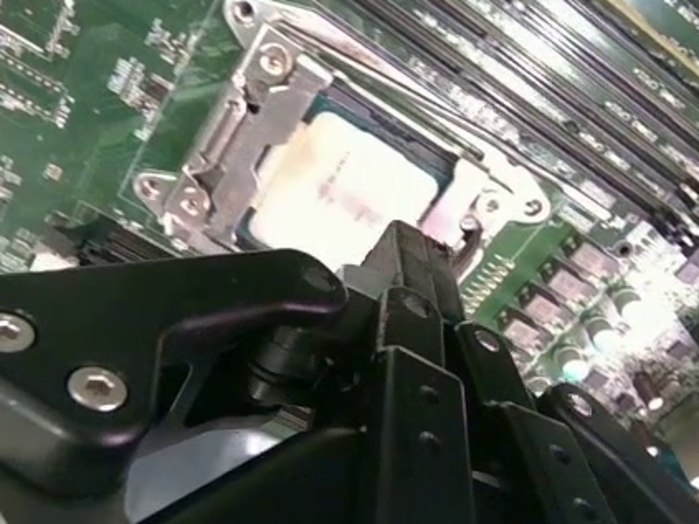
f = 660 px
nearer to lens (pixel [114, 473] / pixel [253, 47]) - pixel [114, 473]
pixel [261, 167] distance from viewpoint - 18 centimeters
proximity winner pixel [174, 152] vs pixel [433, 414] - pixel [433, 414]
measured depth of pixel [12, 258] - 21 centimeters
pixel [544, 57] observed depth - 17 centimeters
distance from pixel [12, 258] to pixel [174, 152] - 7 centimeters
